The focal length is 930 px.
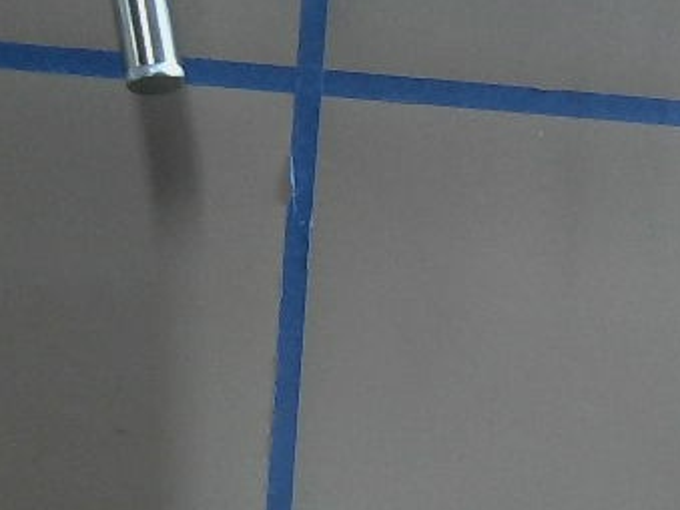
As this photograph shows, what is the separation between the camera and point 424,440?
0.359 m

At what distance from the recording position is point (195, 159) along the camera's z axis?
1.185 ft

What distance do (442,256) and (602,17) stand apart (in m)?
0.111

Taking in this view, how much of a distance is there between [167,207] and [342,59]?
0.087 meters

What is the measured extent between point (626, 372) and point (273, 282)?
0.143m

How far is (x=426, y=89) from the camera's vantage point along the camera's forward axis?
36.1cm

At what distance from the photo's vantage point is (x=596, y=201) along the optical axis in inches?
14.17

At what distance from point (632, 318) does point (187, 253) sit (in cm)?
17.5

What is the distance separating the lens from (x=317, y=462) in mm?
359

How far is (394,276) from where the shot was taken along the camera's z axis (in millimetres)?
360

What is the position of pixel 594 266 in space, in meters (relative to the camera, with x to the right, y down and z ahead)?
(0.100, 0.004, 0.359)

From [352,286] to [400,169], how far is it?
0.049 m

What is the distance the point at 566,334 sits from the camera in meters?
0.359

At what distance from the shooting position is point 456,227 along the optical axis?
14.18 inches

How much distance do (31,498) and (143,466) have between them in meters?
0.044

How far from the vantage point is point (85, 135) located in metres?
0.362

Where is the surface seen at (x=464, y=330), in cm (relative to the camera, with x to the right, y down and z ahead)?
(4.9, 2.9, 35.9)

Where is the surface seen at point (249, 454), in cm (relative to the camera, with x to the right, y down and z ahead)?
(-3.5, 7.8, 35.9)
